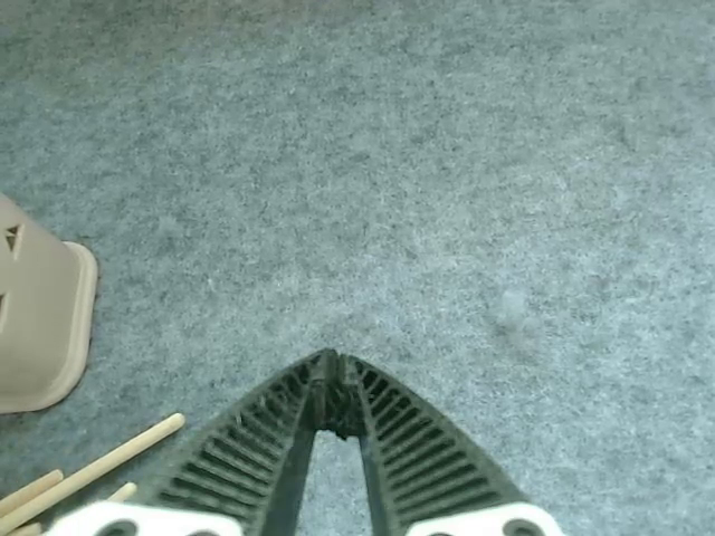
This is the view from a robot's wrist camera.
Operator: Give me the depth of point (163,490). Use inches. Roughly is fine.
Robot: About 3 in.
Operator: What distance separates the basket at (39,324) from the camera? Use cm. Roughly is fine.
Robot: The basket at (39,324) sits about 18 cm away.
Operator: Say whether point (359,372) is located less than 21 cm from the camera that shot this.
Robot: Yes.
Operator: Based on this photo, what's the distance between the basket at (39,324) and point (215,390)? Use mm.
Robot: ~66 mm
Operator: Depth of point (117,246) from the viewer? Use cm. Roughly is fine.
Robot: Its depth is about 22 cm.
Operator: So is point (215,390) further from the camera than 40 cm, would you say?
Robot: No.
